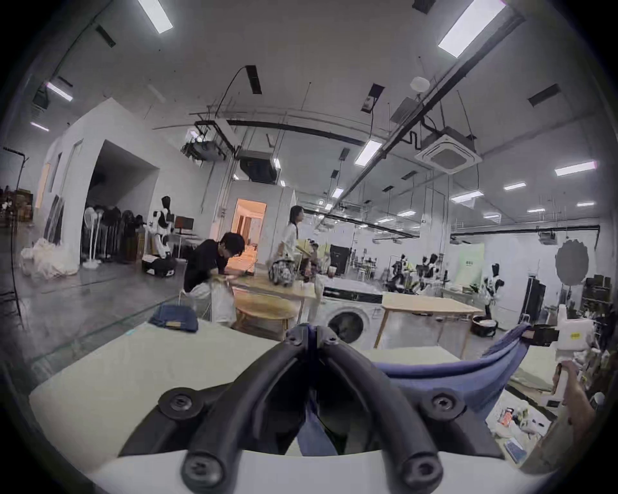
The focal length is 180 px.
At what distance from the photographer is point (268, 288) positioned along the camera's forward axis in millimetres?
1574

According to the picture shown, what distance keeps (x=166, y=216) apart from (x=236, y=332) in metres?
3.16

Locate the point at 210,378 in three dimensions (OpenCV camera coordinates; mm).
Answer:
(-380, 506, 523)

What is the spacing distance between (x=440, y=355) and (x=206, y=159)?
7.16 m

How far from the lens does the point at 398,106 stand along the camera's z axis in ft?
12.03

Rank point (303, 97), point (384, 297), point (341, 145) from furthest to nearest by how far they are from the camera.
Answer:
point (341, 145) → point (303, 97) → point (384, 297)

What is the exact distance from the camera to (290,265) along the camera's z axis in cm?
177.8

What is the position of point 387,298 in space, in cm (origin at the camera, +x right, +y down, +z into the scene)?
(88.8, 58.7, 192.2)

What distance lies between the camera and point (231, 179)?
6086 mm

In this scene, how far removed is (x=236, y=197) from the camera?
6.29m

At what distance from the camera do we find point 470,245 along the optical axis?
4029 mm

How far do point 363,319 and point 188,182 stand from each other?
597.3cm

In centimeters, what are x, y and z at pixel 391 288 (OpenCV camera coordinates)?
(312.8, 158.7, 647.2)

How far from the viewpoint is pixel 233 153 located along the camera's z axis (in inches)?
201.14

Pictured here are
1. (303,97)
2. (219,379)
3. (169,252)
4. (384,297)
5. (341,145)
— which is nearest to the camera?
(219,379)

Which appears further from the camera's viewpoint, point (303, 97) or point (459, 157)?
point (303, 97)

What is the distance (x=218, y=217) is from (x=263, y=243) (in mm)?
1860

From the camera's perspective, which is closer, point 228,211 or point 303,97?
point 303,97

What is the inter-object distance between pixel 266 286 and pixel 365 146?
3459 mm

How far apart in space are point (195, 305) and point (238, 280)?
532 millimetres

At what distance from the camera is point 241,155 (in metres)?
4.79

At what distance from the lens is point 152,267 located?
2600mm

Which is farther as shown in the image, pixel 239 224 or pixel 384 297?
pixel 239 224
